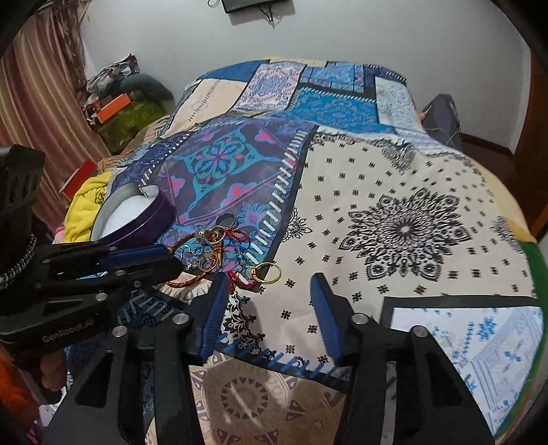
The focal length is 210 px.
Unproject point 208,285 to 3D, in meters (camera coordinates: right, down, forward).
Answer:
(-0.047, 0.047, 0.162)

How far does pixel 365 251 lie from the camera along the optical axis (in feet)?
0.458

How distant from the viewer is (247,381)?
0.110 metres

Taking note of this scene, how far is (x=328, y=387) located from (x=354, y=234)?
0.114 metres

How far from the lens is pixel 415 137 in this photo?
0.315 metres

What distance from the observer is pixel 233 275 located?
0.540 ft

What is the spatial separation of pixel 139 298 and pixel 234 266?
0.096m

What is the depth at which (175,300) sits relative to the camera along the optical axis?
0.154 meters

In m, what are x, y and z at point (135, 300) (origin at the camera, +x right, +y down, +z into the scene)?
(-0.120, 0.067, 0.158)

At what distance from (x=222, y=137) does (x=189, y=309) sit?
25.0 cm

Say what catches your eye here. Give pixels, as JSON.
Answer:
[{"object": "gold ring", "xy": [265, 272]}]

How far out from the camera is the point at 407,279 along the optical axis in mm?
105

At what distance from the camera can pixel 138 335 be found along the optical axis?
0.217 ft

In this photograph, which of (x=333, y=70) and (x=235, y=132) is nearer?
(x=235, y=132)

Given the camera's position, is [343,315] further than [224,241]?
No

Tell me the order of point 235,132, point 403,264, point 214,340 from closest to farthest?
point 214,340 < point 403,264 < point 235,132

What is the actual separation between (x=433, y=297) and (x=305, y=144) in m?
0.201

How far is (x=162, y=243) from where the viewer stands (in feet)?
0.644
